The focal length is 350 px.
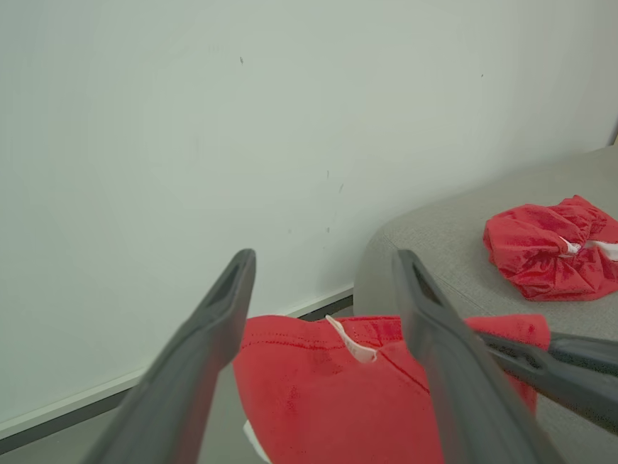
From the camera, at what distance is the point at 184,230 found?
57.4 centimetres

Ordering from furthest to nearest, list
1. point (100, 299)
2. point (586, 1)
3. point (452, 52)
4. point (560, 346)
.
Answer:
point (586, 1), point (452, 52), point (100, 299), point (560, 346)

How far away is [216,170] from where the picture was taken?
22.01 inches

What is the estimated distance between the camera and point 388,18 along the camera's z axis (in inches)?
23.25

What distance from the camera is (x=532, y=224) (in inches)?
18.20

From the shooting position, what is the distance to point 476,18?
2.238ft

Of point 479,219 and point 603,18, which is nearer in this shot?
point 479,219

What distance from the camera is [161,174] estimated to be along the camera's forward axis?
52.1cm

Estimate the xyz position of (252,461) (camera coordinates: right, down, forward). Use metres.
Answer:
(-0.096, 0.392, 0.561)

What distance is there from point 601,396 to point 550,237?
1.225 ft

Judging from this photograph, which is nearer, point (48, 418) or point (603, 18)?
point (48, 418)

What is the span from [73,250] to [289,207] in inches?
13.96

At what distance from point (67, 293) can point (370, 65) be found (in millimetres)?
628

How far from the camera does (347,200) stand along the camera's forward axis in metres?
0.72

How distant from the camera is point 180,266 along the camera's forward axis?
1.963 feet

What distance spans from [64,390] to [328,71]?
716mm

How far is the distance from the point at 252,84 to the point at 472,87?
0.53 m

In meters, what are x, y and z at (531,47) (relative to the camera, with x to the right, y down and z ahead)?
(0.546, -0.451, 0.806)

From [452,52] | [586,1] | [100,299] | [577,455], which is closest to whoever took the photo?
[577,455]

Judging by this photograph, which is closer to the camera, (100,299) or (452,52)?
(100,299)

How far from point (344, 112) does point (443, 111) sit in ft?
0.87

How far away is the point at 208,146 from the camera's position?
21.17 inches

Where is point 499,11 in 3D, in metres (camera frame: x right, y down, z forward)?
(0.405, -0.468, 0.705)
